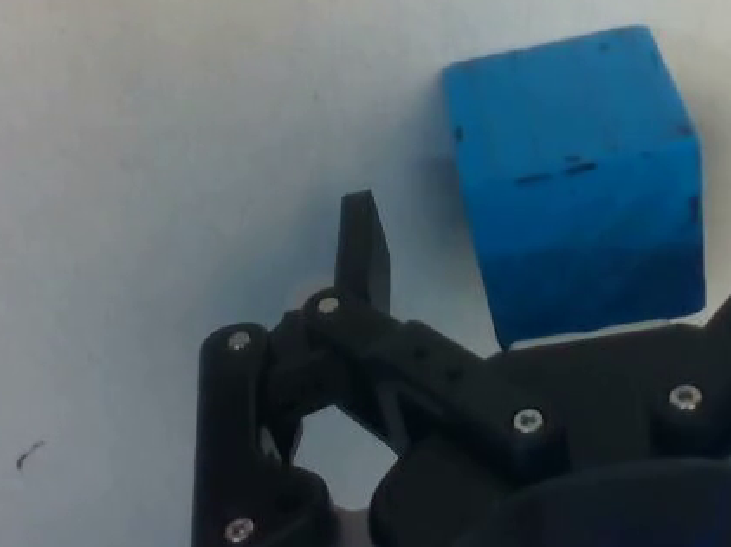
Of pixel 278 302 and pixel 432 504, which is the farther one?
pixel 278 302

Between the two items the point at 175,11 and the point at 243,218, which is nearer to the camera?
the point at 175,11

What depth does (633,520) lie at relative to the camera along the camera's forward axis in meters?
0.112

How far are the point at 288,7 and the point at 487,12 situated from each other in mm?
45

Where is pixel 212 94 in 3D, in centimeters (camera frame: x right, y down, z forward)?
(-3.6, -4.3, 25.9)

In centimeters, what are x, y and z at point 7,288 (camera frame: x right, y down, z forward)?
(-9.7, 0.4, 29.6)

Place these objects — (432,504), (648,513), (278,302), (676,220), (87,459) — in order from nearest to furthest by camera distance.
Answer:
(648,513)
(432,504)
(676,220)
(278,302)
(87,459)

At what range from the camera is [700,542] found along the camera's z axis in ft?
0.352

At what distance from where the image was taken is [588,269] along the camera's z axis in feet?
0.742

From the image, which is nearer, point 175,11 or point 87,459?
point 175,11

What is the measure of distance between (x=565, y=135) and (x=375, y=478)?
0.165 m

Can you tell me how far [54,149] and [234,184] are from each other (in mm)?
44

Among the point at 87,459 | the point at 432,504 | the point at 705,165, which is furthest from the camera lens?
the point at 87,459

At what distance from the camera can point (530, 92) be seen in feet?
0.770

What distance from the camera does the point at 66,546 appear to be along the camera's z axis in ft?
1.208

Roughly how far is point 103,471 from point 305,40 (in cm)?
16.7

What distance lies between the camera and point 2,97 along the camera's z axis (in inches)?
10.22

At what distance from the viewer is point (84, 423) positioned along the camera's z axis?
33.0cm

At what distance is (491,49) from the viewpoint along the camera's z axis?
251mm

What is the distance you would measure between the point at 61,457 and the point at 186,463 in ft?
0.126

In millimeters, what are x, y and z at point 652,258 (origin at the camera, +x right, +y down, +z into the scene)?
(62, -3, 225)

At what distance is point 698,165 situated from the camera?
210 mm

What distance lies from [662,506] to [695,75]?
16.7 cm
